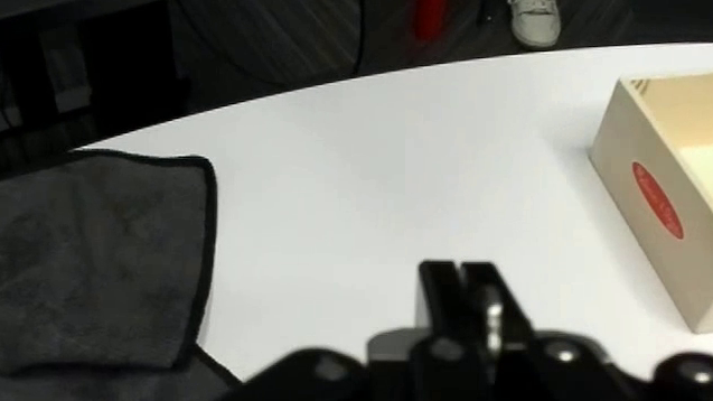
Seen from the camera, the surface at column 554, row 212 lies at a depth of 47 centimetres.
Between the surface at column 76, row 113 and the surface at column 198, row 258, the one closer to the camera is the surface at column 198, row 258.
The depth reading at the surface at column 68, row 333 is 35 centimetres.
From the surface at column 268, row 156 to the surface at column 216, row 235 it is 7 centimetres.
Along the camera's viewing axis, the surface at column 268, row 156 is 49 centimetres out.
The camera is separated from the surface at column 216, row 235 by 44 centimetres.
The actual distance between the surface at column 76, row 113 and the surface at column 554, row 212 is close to 133 centimetres.
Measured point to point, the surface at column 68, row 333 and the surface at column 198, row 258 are 9 centimetres apart.
